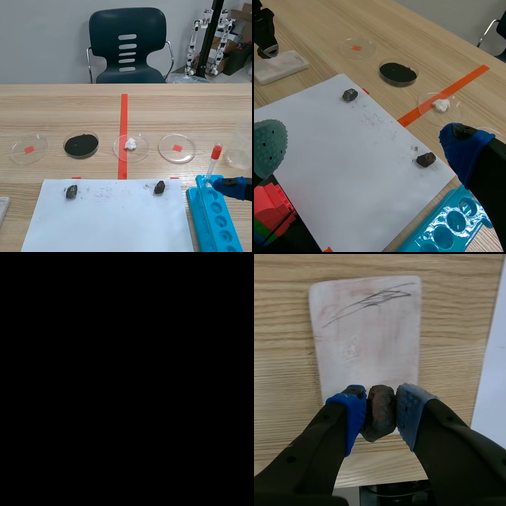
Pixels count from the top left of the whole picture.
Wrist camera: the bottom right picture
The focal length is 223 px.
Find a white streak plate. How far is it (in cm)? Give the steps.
Position in the image: (367, 345)
Edge pixels: (363, 278), (375, 384)
Span in pixels = sqrt((375 - 363)**2 + (384 - 278)**2) = 107 px
Real span ~ 5.7 cm
Depth = focal length * real span / span in pixels = 223 * 5.7 / 107 = 11.9 cm
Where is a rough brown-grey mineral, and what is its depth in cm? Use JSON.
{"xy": [378, 417], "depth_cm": 12.7}
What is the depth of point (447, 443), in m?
0.09
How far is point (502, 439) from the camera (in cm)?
17.8
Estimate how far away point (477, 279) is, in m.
0.13
